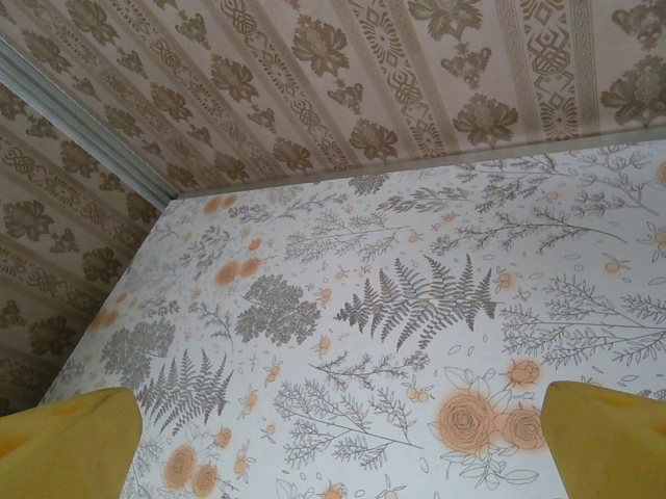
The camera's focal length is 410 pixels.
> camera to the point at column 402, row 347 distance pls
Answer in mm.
360 mm or so.
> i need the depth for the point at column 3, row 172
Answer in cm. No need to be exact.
It's roughly 63 cm from the lens.
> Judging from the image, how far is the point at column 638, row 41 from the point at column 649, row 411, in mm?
Estimated: 373 mm.
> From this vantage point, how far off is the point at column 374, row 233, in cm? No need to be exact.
46 cm.
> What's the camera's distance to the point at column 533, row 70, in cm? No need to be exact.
It's roughly 37 cm from the lens.
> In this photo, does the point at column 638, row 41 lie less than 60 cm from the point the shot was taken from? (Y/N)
Y
